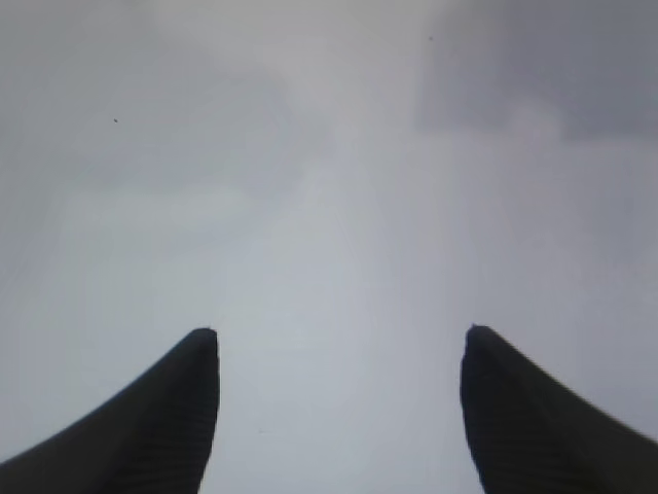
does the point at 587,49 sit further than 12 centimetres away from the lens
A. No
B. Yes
B. Yes
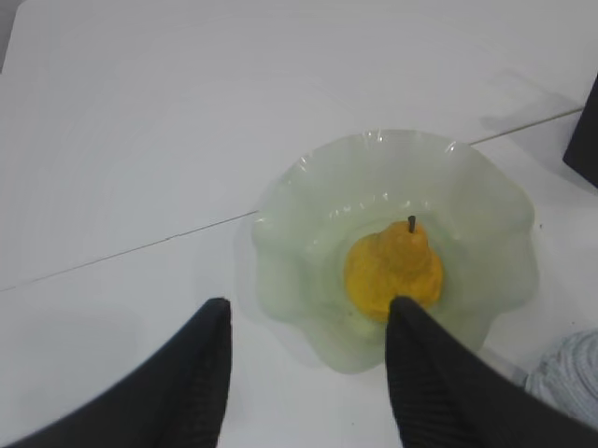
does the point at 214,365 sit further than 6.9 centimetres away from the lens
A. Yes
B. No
A. Yes
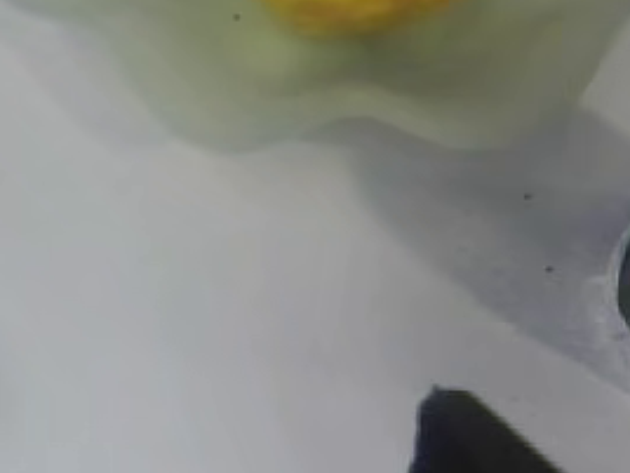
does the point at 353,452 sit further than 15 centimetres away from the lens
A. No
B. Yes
B. Yes
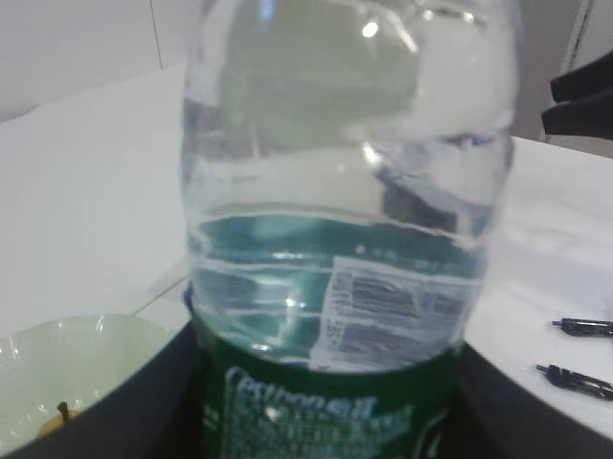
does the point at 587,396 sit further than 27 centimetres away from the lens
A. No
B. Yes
B. Yes
